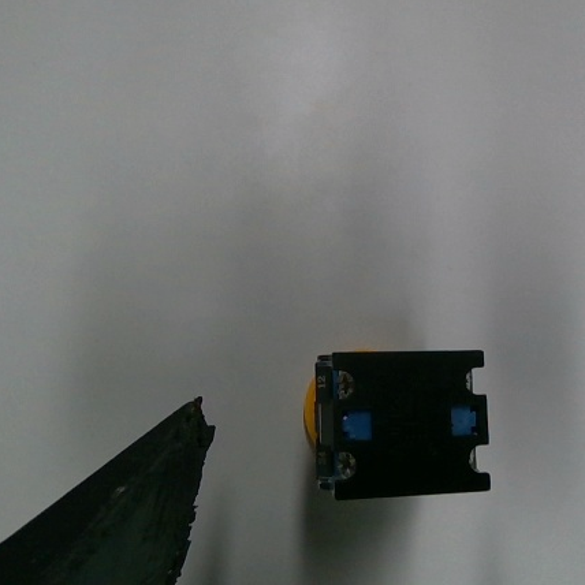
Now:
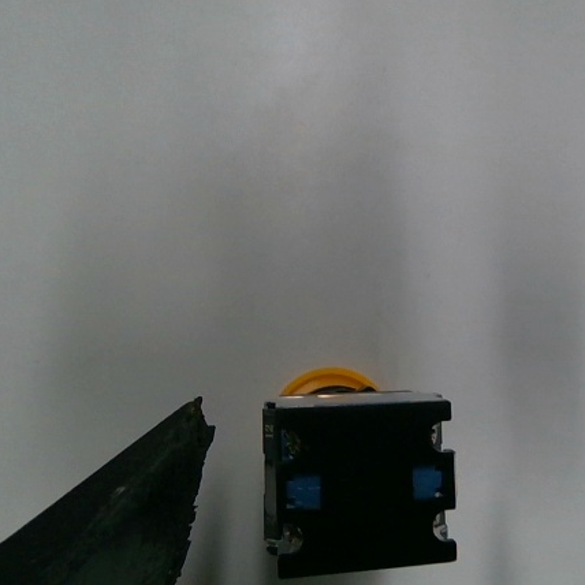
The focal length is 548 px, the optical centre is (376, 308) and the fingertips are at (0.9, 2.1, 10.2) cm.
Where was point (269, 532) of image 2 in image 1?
[322, 470]
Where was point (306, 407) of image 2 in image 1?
[359, 352]
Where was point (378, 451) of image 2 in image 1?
[421, 392]
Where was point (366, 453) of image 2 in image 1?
[411, 393]
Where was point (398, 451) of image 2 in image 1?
[438, 392]
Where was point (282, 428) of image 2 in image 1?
[338, 370]
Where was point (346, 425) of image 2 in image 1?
[393, 369]
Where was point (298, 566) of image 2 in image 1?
[353, 489]
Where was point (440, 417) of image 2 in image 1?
[474, 364]
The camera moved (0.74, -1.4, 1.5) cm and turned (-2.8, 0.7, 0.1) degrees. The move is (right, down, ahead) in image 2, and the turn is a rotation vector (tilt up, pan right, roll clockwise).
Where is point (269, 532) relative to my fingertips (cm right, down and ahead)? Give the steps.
In image 1: (322, 470)
Lens distortion: small
Without the rotation = (322, 470) rotated by (2.8, -0.7, -0.1) degrees = (316, 442)
Disparity in y = 442 − 532 = -90 px
Pixels from centre = 442 − 308 = 134 px
Depth = (focal length × move down − pixels from centre × move ahead) / disparity = (548 × (-1.4) − 134 × 1.5) / (-90) = (-767.2 − 201) / (-90) = -968.2 / (-90) = 10.8 cm
Right of the camera = (x − centre x) × depth / focal length = (269 − 376) × 10.8 / 548 = -2.1 cm
Down from the camera = (y − centre y) × depth / focal length = (532 − 308) × 10.8 / 548 = 4.4 cm
Offset = (right, down, depth) − fingertips = (-2.1, 4.4, 10.8) − (0.9, 2.1, 10.2) = (-3.0, 2.3, 0.6) cm
Would the fingertips close on that exact spot? no
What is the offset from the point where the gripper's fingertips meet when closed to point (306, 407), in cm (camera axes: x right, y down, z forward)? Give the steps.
In image 1: (359, 352)
Lens distortion: small
Without the rotation = (359, 352) rotated by (2.8, -0.7, -0.1) degrees = (352, 325)
Disparity in y = 325 − 407 = -82 px
Pixels from centre = 325 − 308 = 17 px
Depth = (focal length × move down − pixels from centre × move ahead) / disparity = (548 × (-1.4) − 17 × 1.5) / (-82) = (-767.2 − 25.5) / (-82) = -792.7 / (-82) = 9.7 cm
Right of the camera = (x − centre x) × depth / focal length = (306 − 376) × 9.7 / 548 = -1.2 cm
Down from the camera = (y − centre y) × depth / focal length = (407 − 308) × 9.7 / 548 = 1.8 cm
Offset = (right, down, depth) − fingertips = (-1.2, 1.8, 9.7) − (0.9, 2.1, 10.2) = (-2.1, -0.3, -0.5) cm
Would the fingertips close on that exact spot? maybe
